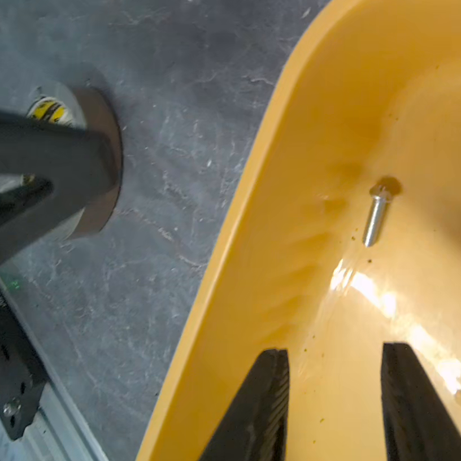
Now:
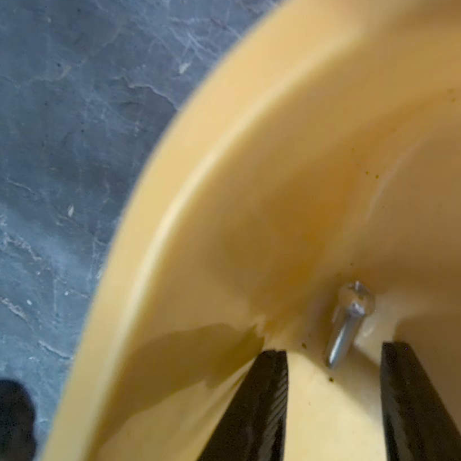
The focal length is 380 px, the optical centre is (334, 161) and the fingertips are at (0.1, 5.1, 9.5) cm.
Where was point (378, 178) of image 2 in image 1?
[397, 119]
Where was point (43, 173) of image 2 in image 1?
[194, 140]
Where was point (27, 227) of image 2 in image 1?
[180, 177]
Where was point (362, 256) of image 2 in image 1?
[387, 171]
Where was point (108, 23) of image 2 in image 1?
[242, 44]
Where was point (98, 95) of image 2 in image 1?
[233, 88]
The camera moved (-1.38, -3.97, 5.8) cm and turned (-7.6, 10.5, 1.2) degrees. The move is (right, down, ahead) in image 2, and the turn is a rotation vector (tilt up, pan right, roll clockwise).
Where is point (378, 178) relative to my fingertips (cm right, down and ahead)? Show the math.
Match in image 1: (397, 119)
Lens distortion: small
Corrected for the turn = (397, 119) rotated by (7.6, -10.5, -1.2) degrees = (326, 67)
Disparity in y = 67 - 178 = -111 px
Pixels from centre = 67 - 161 = -94 px
Depth = (focal length * move down - pixels from centre * move ahead) / disparity = (380 * (-3.97) - (-94) * 5.8) / (-111) = (-1508.6 - (-545.2)) / (-111) = -963.4 / (-111) = 8.7 cm
Right of the camera = (x - centre x) * depth / focal length = (378 - 334) * 8.7 / 380 = 1.0 cm
Down from the camera = (y - centre y) * depth / focal length = (178 - 161) * 8.7 / 380 = 0.4 cm
From the fingertips = (right, down, depth) - fingertips = (1.0, 0.4, 8.7) - (0.1, 5.1, 9.5) = (0.9, -4.7, -0.8) cm
Between the fingers? no
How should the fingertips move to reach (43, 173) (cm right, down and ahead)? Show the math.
Match in image 1: (194, 140)
Lens distortion: small
Corrected for the turn = (194, 140) rotated by (7.6, -10.5, -1.2) degrees = (104, 88)
Disparity in y = 88 - 173 = -85 px
Pixels from centre = 88 - 161 = -73 px
Depth = (focal length * move down - pixels from centre * move ahead) / disparity = (380 * (-3.97) - (-73) * 5.8) / (-85) = (-1508.6 - (-423.4)) / (-85) = -1085.2 / (-85) = 12.8 cm
Right of the camera = (x - centre x) * depth / focal length = (43 - 334) * 12.8 / 380 = -9.8 cm
Down from the camera = (y - centre y) * depth / focal length = (173 - 161) * 12.8 / 380 = 0.4 cm
From the fingertips = (right, down, depth) - fingertips = (-9.8, 0.4, 12.8) - (0.1, 5.1, 9.5) = (-9.9, -4.7, 3.3) cm
Between the fingers? no
